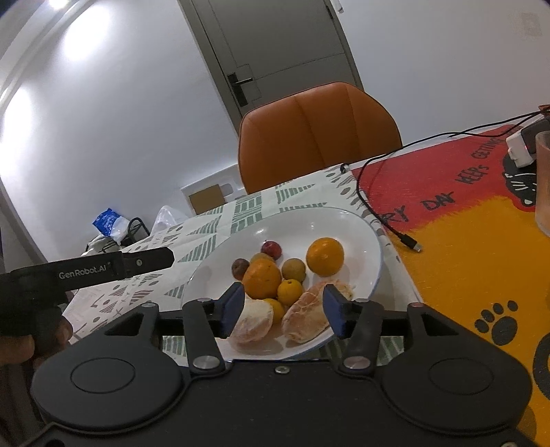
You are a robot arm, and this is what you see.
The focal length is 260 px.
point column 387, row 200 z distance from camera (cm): 33.4
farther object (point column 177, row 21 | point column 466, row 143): point column 177, row 21
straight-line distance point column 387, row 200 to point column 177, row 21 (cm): 174.8
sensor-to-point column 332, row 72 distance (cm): 140.5
